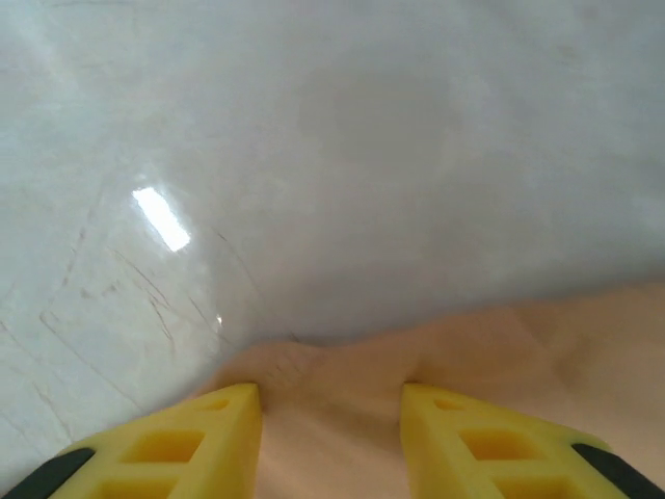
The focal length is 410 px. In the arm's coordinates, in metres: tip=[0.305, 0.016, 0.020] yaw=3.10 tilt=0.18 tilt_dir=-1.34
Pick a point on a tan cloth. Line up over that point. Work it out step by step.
Tan cloth: pixel (578, 363)
Going straight down, the gripper lands at: (330, 392)
Gap right in the picture ≈ 0.056 m
Gap up in the picture ≈ 0.010 m
Picture right, in the arm's axes = (cos(yaw), sin(yaw)) = (cos(3.10), sin(3.10)) = (-0.999, 0.042)
Picture up, in the arm's axes = (-sin(yaw), cos(yaw)) = (-0.042, -0.999)
Move = gap right × picture right + gap up × picture up = 0.056 × (-0.999, 0.042) + 0.010 × (-0.042, -0.999) = (-0.056, -0.008) m
New position = tip + move = (0.305, 0.016) + (-0.056, -0.008) = (0.249, 0.008) m
Length of the move = √((-0.056)² + (-0.008)²) = 0.057 m
Already lined up (within 0.02 m)? 0.057 ≥ 0.02, so no
